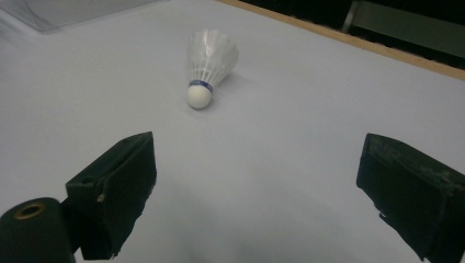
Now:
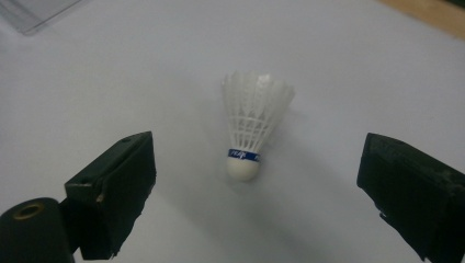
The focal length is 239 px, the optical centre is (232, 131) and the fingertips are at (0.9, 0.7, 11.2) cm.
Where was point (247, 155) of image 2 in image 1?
[202, 82]
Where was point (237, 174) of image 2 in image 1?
[194, 99]
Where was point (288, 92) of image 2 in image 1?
[236, 52]
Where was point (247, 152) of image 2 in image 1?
[201, 81]
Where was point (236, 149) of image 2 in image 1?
[194, 80]
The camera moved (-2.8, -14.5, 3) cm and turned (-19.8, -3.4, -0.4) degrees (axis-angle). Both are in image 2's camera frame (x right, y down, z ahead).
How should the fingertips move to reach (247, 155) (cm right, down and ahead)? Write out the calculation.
Match in image 1: (202, 82)
Lens distortion: small
With the camera's turn undone = (202, 82) rotated by (19.8, 3.4, 0.4) degrees = (214, -14)
Parallax in y = -14 − 155 = -169 px
Pixels from centre = -14 − 131 = -145 px
Depth = (focal length × move down − pixels from centre × move ahead) ÷ parallax = (239 × (-14.5) − (-145) × 3) ÷ (-169) = (-3465.5 − (-435)) ÷ (-169) = -3030.5 ÷ (-169) = 17.9 cm
Right of the camera = (x − centre x) × depth ÷ focal length = (247 − 232) × 17.9 ÷ 239 = 1.1 cm
Down from the camera = (y − centre y) × depth ÷ focal length = (155 − 131) × 17.9 ÷ 239 = 1.8 cm
From the fingertips = (right, down, depth) − fingertips = (1.1, 1.8, 17.9) − (0.9, 0.7, 11.2) = (0.2, 1.1, 6.7) cm
Between the fingers? no
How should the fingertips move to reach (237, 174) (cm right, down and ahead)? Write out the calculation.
Match in image 1: (194, 99)
Lens distortion: small
With the camera's turn undone = (194, 99) rotated by (19.8, 3.4, 0.4) degrees = (206, 7)
Parallax in y = 7 − 174 = -167 px
Pixels from centre = 7 − 131 = -124 px
Depth = (focal length × move down − pixels from centre × move ahead) ÷ parallax = (239 × (-14.5) − (-124) × 3) ÷ (-167) = (-3465.5 − (-372)) ÷ (-167) = -3093.5 ÷ (-167) = 18.5 cm
Right of the camera = (x − centre x) × depth ÷ focal length = (237 − 232) × 18.5 ÷ 239 = 0.4 cm
Down from the camera = (y − centre y) × depth ÷ focal length = (174 − 131) × 18.5 ÷ 239 = 3.3 cm
From the fingertips = (right, down, depth) − fingertips = (0.4, 3.3, 18.5) − (0.9, 0.7, 11.2) = (-0.5, 2.6, 7.3) cm
Between the fingers? no
